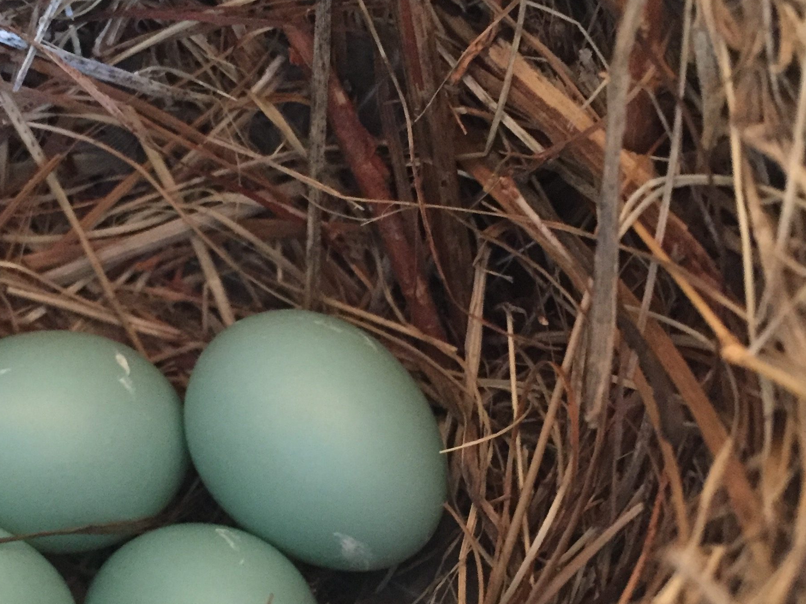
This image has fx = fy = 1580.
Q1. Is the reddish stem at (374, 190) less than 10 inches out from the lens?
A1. yes

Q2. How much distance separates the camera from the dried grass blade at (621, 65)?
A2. 3.6 inches

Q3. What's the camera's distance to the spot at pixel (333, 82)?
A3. 4.6 inches

